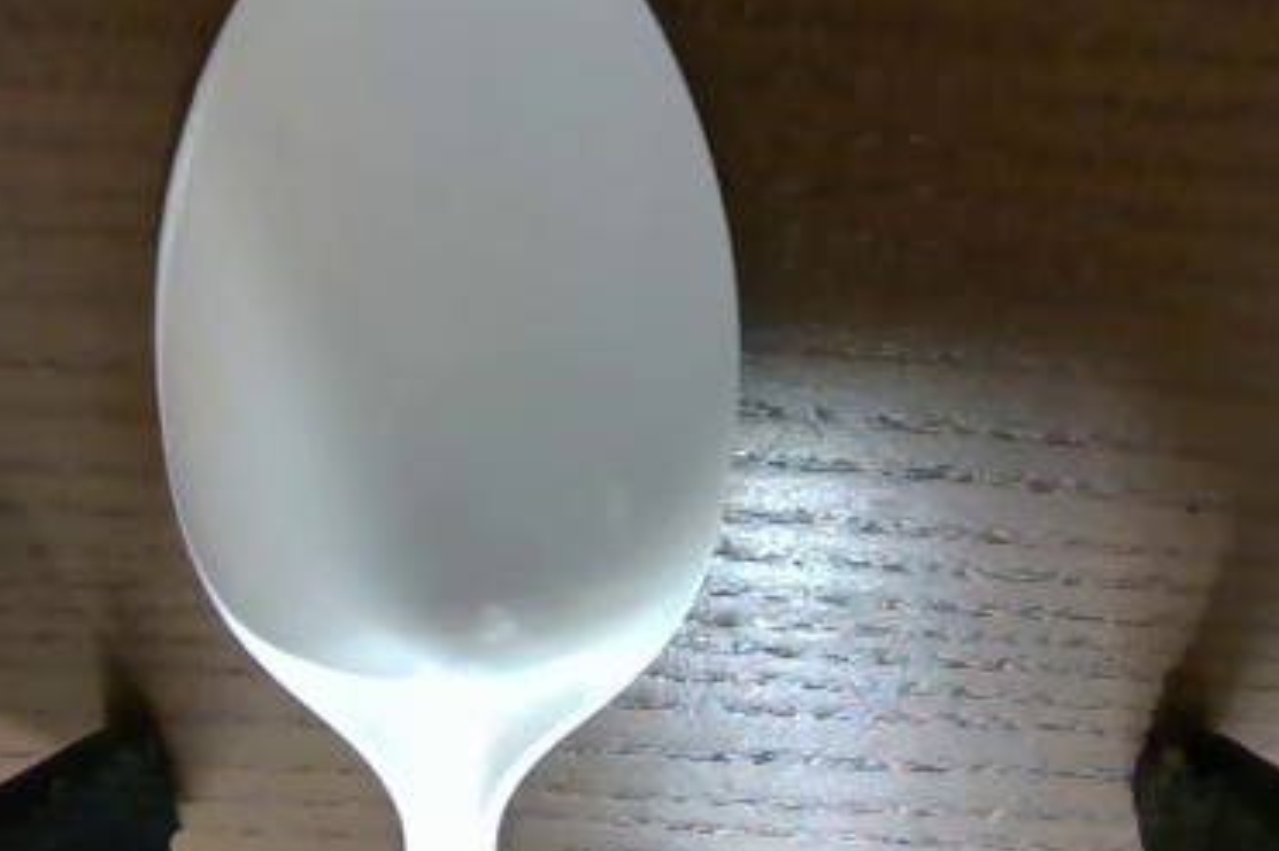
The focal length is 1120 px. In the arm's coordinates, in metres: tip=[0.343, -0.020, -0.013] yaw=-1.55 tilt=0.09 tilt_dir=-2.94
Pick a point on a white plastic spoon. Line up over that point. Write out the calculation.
White plastic spoon: at (449, 322)
Spot straight below the gripper: (630, 788)
Error right in the picture ≈ -0.011 m
Error up in the picture ≈ 0.046 m
Picture right, in the arm's axes = (cos(yaw), sin(yaw)) = (cos(-1.55), sin(-1.55)) = (0.021, -1.000)
Picture up, in the arm's axes = (-sin(yaw), cos(yaw)) = (1.000, 0.021)
Move = error right × picture right + error up × picture up = -0.011 × (0.021, -1.000) + 0.046 × (1.000, 0.021) = (0.046, 0.012) m
Target = tip + move = (0.343, -0.020) + (0.046, 0.012) = (0.389, -0.008) m
Length of the move = √(0.046² + 0.012²) = 0.048 m
Lined up already (within 0.02 m)? 0.048 ≥ 0.02, so no
